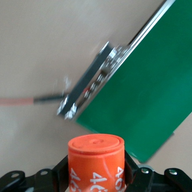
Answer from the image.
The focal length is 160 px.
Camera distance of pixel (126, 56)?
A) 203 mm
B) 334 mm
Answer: A) 203 mm
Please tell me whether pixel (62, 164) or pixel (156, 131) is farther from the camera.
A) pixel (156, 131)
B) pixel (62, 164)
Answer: A) pixel (156, 131)
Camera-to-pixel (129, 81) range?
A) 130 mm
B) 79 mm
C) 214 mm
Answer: C) 214 mm
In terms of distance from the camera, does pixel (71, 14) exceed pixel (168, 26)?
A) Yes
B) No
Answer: A) Yes
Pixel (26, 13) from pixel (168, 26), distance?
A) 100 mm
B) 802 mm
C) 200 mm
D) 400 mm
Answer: C) 200 mm
